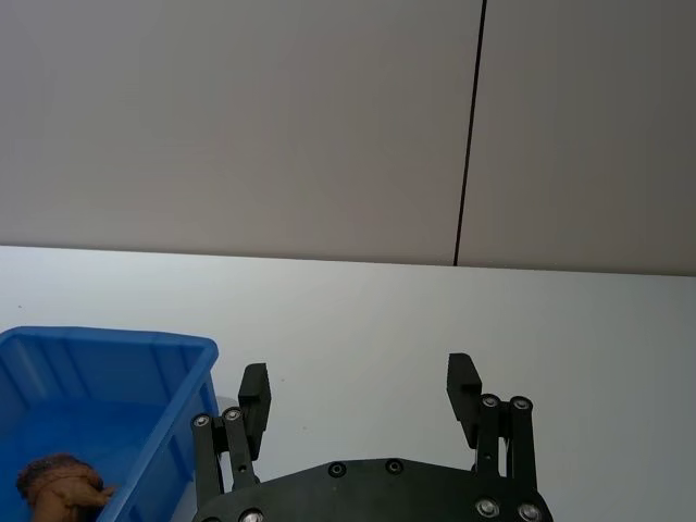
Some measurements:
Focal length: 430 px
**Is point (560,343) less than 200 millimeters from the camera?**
Nope.

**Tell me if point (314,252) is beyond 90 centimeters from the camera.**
Nope.

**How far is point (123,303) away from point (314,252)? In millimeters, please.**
Roughly 240 millimeters.

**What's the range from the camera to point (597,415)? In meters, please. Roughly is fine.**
Roughly 0.35 meters.

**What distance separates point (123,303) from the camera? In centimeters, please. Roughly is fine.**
Roughly 49 centimeters.

